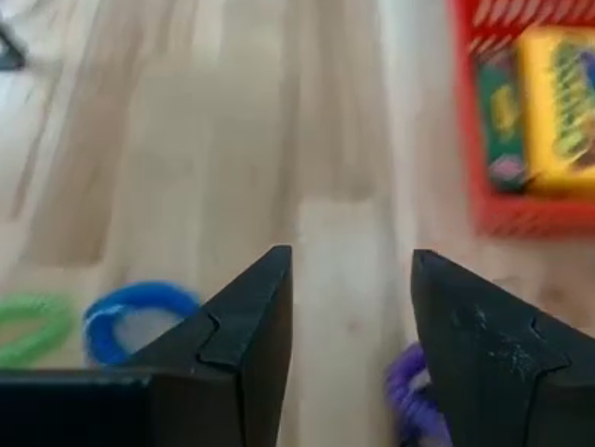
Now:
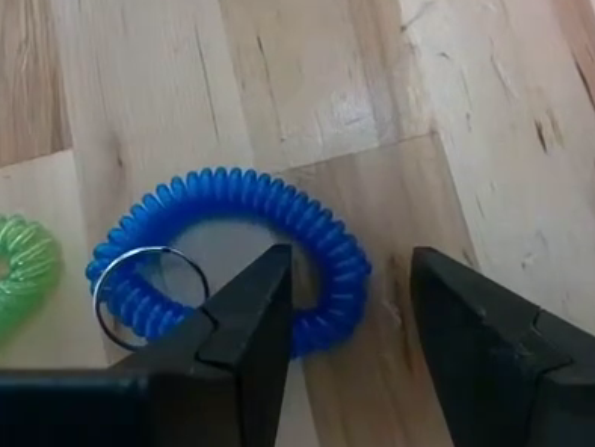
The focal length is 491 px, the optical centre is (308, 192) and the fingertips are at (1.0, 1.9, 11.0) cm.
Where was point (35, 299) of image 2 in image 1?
[52, 345]
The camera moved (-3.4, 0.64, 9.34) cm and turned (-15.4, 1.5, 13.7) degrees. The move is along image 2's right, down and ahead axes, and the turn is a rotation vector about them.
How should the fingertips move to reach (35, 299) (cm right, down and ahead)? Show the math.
Match in image 1: (52, 345)
Lens distortion: small
Corrected for the turn = (52, 345) rotated by (15.4, -1.5, -13.7) degrees = (78, 265)
Disparity in x = 78 - 35 = 43 px
Pixels from centre = 78 - 308 = -230 px
Depth = (focal length * move right - pixels from centre * move ahead) / disparity = (491 * (-3.4) - (-230) * 9.34) / 43 = (-1669.4 - (-2148.2)) / 43 = 478.8 / 43 = 11.1 cm
Right of the camera = (x - centre x) * depth / focal length = (35 - 308) * 11.1 / 491 = -6.2 cm
Down from the camera = (y - centre y) * depth / focal length = (299 - 192) * 11.1 / 491 = 2.4 cm
Offset = (right, down, depth) - fingertips = (-6.2, 2.4, 11.1) - (1.0, 1.9, 11.0) = (-7.2, 0.5, 0.1) cm
Is that point where the fingertips would close? no
